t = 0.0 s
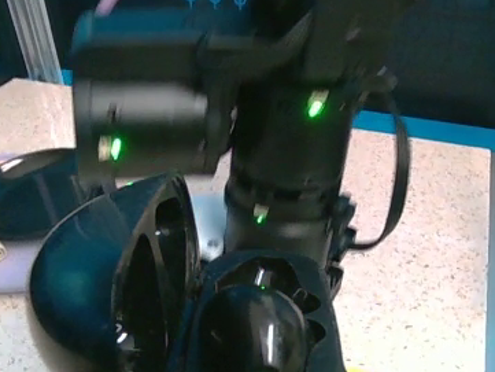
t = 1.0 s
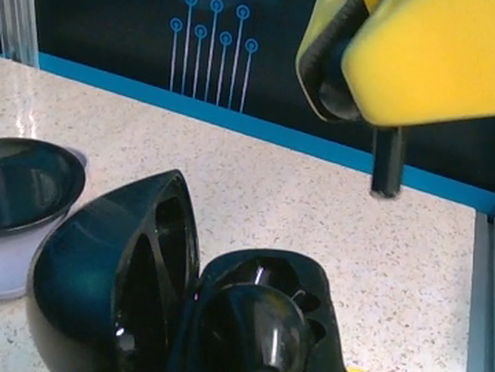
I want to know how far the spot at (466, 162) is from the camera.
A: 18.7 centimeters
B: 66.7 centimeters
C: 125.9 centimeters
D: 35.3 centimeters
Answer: B
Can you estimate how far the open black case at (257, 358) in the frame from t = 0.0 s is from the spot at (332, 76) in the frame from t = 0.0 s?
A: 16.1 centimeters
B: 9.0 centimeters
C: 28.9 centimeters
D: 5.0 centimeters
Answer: A
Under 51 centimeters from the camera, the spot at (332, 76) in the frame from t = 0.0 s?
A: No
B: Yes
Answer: B
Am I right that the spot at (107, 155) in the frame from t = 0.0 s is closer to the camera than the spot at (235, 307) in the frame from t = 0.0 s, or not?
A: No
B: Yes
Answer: A
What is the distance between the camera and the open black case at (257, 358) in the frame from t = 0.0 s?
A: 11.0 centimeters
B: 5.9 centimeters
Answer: B
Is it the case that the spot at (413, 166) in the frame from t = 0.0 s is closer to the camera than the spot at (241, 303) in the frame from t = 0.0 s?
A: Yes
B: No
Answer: B
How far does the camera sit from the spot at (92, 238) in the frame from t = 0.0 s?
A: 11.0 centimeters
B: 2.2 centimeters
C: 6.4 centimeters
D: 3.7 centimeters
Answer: C
